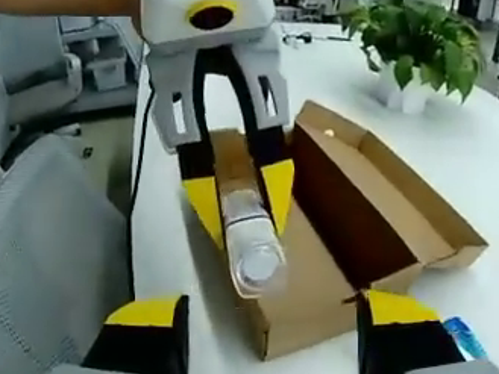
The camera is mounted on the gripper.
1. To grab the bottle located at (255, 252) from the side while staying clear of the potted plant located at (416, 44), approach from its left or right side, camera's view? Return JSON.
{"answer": "left"}
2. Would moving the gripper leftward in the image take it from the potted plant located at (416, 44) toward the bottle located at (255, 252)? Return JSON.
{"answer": "yes"}
